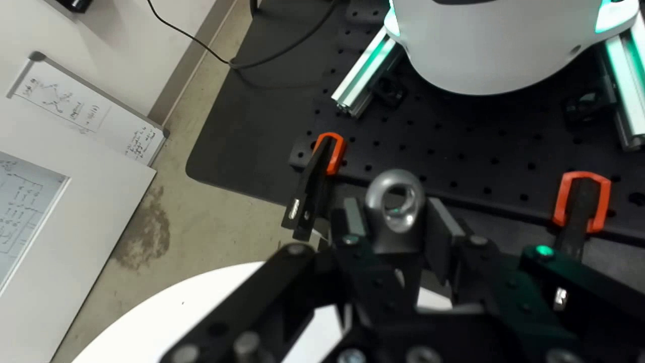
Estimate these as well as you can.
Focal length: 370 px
Operator: 570 millimeters — is pixel column 349, row 152 closer than that to the camera?
Robot: yes
Operator: 620 millimeters — is pixel column 150, row 66 closer than that to the camera?
Robot: no
Operator: 600 millimeters — is pixel column 111, row 148 closer than that to the camera?
Robot: no
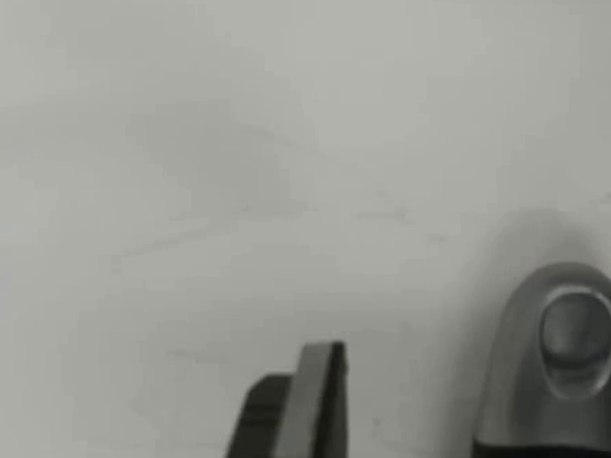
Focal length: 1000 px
Operator: 60 millimeters — is pixel column 280, row 450 closer than that to the camera?
Robot: no
Operator: 370 millimeters — is pixel column 427, row 166 closer than that to the camera?
Robot: yes
Operator: 60 millimeters — is pixel column 303, row 374 closer than that to the camera?
Robot: no
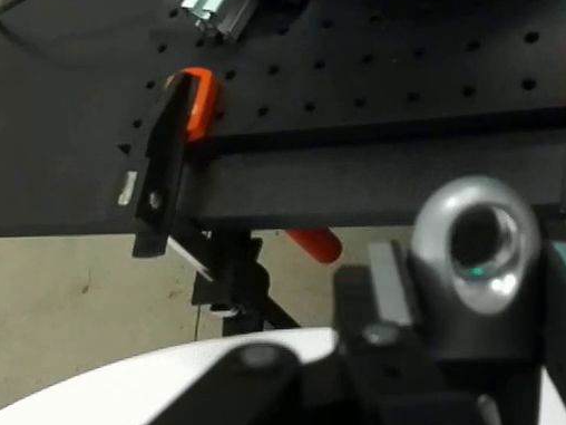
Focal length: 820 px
Operator: 230 millimeters — is pixel column 428, row 95 closer than that to the camera?
Robot: no
Operator: 90 millimeters — is pixel column 557, row 262 closer than that to the camera?
Robot: no
Operator: 340 millimeters — is pixel column 51, row 191 closer than that to the camera?
Robot: no
